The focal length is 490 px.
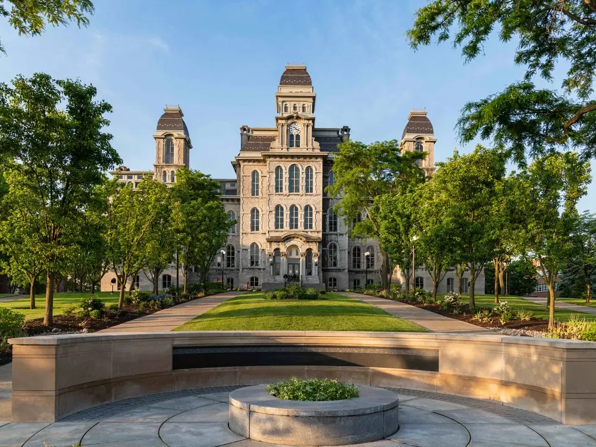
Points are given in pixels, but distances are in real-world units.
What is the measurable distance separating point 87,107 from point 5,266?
24.8 feet

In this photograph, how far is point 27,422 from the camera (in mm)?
7365

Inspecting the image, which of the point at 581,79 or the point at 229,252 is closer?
the point at 581,79

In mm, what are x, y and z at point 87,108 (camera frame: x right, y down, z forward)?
(-7846, -4280, 18469)

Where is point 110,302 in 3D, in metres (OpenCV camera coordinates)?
(-12.46, 5.24, 32.92)

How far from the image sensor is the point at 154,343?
9276 mm

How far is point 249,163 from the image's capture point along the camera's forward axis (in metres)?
59.3

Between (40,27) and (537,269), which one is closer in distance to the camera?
(40,27)

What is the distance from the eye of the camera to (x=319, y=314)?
22.8m

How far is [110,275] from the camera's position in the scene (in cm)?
6762

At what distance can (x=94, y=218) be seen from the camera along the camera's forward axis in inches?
918

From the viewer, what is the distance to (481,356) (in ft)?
29.0

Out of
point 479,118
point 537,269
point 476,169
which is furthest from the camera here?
point 476,169

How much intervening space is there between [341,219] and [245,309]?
3446 cm

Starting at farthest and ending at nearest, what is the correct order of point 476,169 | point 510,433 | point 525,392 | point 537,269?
point 476,169, point 537,269, point 525,392, point 510,433

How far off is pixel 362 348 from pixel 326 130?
183 feet

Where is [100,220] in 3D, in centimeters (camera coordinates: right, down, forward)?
(-949, -15, 2377)

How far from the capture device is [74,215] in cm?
1916

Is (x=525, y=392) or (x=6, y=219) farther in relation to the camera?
(x=6, y=219)

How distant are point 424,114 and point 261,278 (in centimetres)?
2965

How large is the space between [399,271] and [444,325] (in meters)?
39.5

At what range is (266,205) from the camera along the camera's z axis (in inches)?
2275

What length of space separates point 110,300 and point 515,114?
2981 centimetres
